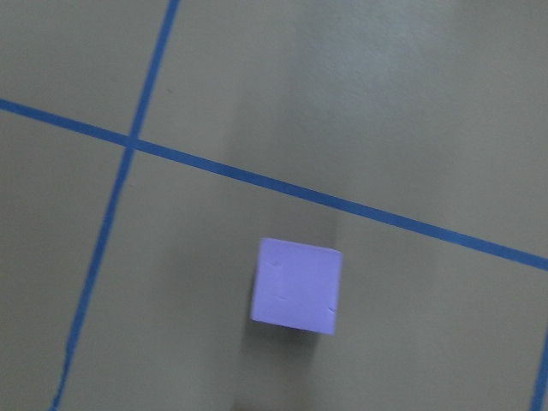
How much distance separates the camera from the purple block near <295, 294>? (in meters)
about 0.286 meters
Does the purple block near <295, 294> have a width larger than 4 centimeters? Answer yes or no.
yes
